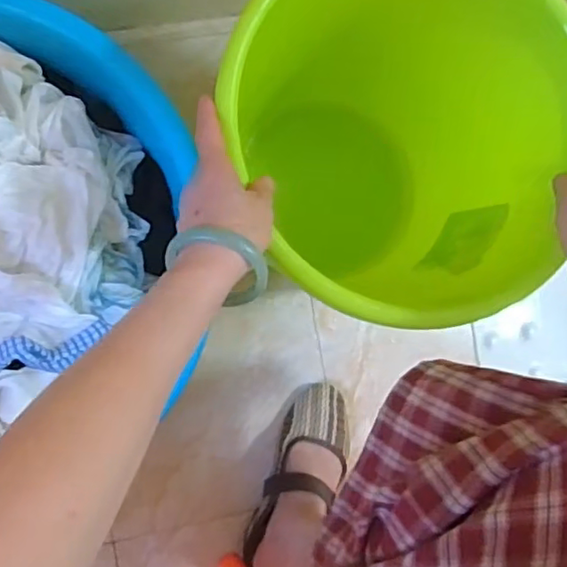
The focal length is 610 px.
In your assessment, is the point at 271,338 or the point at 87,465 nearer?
the point at 87,465

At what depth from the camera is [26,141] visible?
22.31 inches

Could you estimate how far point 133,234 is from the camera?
61.3cm

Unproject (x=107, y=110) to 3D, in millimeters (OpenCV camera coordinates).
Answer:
(-186, -181, 629)

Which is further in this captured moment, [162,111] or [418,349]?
[418,349]

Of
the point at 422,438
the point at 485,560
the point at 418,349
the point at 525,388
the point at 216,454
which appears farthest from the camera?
the point at 418,349

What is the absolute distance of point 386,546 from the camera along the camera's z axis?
0.462 m

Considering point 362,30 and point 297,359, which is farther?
point 297,359

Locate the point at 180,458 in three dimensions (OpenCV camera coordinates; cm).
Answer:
(-12.7, 21.4, 72.3)

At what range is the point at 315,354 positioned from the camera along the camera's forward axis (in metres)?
0.774

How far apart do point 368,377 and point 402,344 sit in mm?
65

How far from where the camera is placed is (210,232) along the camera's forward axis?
375 millimetres

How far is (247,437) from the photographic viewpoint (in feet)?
2.477

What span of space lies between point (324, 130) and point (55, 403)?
52.8cm

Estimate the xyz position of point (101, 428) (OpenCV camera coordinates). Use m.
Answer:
(-0.082, 0.065, 0.265)

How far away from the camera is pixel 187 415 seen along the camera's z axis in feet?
2.393

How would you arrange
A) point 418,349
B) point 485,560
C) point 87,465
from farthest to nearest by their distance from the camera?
point 418,349 → point 485,560 → point 87,465

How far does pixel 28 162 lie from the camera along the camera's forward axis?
1.886ft

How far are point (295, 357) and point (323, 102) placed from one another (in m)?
0.308

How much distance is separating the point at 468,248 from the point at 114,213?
0.361m

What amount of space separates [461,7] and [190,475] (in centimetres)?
57.5

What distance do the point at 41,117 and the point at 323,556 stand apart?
19.98 inches

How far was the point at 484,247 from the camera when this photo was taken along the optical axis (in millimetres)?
613
